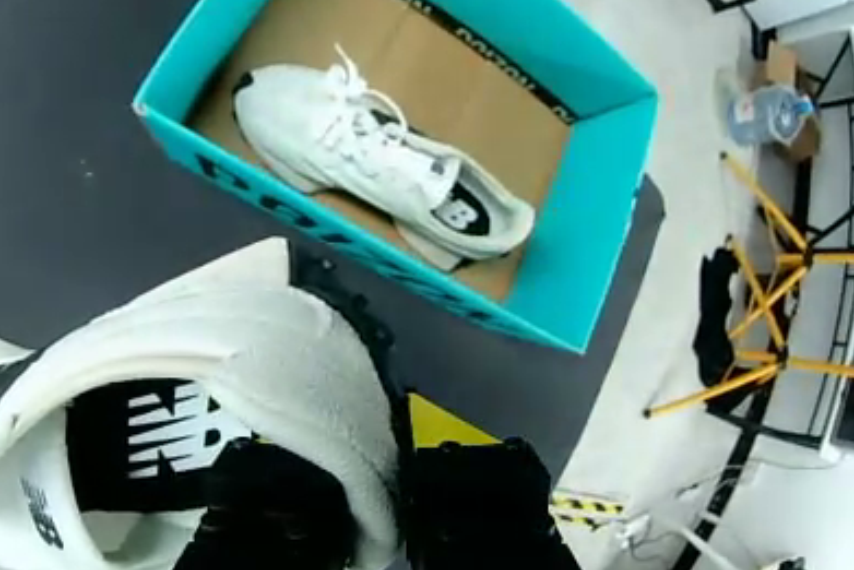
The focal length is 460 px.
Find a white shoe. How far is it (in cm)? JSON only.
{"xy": [326, 132], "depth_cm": 37.7}
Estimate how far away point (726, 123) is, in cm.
188.1
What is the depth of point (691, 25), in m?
1.82
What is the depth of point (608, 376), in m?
1.57
